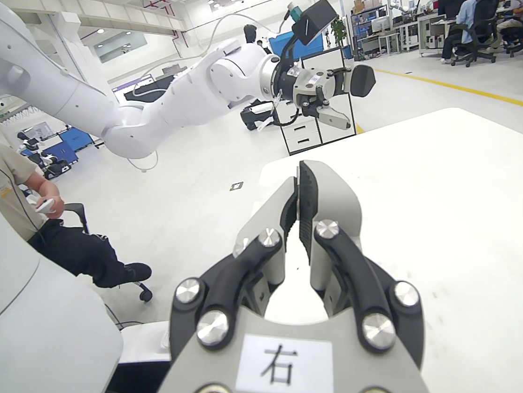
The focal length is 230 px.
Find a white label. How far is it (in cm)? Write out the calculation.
Location: (273, 365)
Edge pixels: (239, 362), (332, 371)
Apparent span = sqrt((332 - 239)^2 + (371 - 362)^2) = 93 px
True span: about 2.3 cm
Depth = focal length * true span / apparent span = 230 * 2.3 / 93 = 5.7 cm
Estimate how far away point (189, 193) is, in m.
2.466
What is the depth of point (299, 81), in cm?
36.9
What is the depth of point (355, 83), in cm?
37.9
